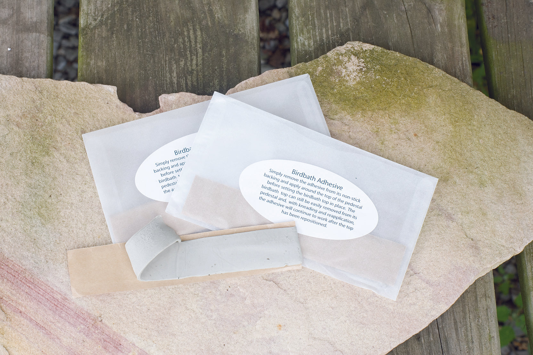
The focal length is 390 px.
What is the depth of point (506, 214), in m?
0.27
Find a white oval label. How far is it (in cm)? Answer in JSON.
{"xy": [308, 199], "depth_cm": 26.1}
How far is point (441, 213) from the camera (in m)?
0.26
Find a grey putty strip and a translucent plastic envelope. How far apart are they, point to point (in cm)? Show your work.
Grey putty strip: pixel (209, 253), depth ≈ 25.6 cm
Translucent plastic envelope: pixel (307, 193), depth ≈ 26.1 cm
Difference across the image ≈ 7.6 cm
Depth difference = 26.1 - 25.6 = 0.5 cm
Total distance = sqrt(difference across the image^2 + depth difference^2) = sqrt(7.6^2 + 0.5^2) = 7.6 cm
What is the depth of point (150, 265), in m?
0.26
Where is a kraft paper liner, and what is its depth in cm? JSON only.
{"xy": [123, 276], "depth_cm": 26.0}
